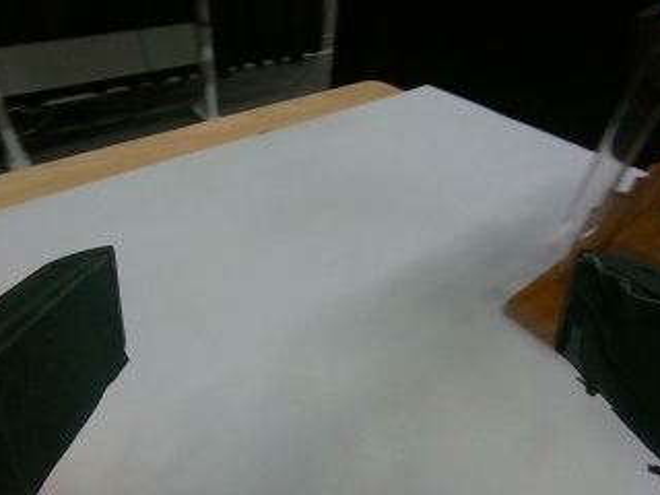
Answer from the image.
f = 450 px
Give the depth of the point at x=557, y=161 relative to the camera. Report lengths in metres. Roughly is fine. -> The depth is 0.48 m.
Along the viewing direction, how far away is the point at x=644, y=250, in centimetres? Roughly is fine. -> I'd say 23 cm.
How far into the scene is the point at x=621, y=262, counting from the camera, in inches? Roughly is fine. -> It's 3 in away.
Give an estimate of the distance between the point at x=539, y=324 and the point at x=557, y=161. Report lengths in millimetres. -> Close to 264 mm.
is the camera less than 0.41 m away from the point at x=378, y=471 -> Yes.
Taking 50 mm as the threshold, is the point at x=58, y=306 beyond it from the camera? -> Yes.
